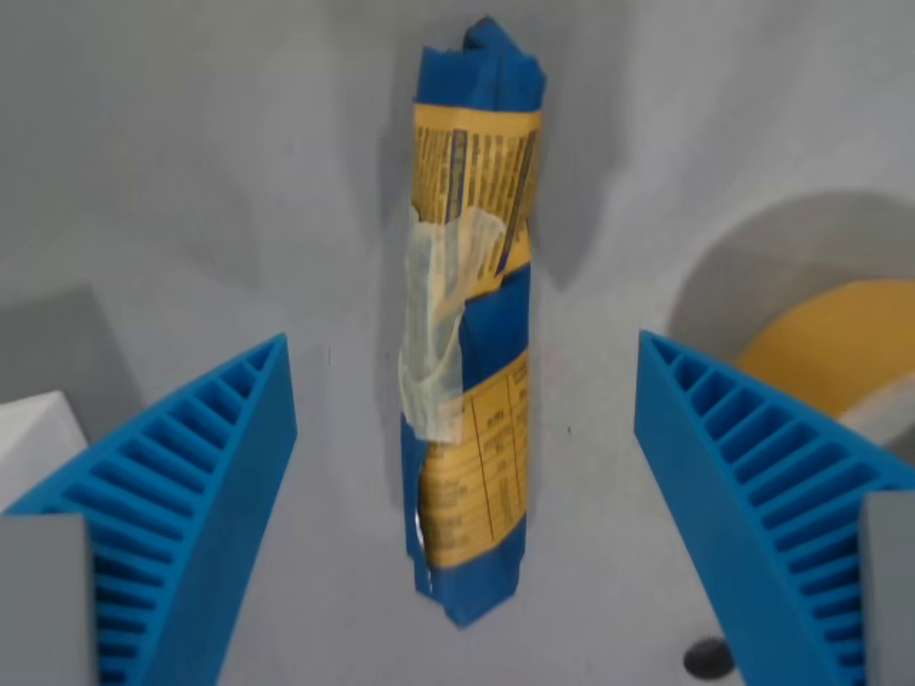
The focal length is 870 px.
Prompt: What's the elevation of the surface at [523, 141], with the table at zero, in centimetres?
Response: 3.4 centimeters

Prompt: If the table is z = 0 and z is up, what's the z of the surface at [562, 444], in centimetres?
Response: 0.0 centimeters

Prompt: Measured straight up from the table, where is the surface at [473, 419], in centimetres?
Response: 3.2 centimeters

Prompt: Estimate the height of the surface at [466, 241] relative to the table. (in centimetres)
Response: 3.4 centimeters

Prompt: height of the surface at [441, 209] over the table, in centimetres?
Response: 3.5 centimeters

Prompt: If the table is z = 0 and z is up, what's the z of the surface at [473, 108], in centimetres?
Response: 3.6 centimeters

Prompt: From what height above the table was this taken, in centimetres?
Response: 22.4 centimeters

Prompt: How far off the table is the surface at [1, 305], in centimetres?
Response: 0.0 centimeters

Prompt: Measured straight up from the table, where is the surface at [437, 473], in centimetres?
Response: 3.6 centimeters

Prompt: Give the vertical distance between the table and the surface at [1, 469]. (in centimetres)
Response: 3.7 centimeters

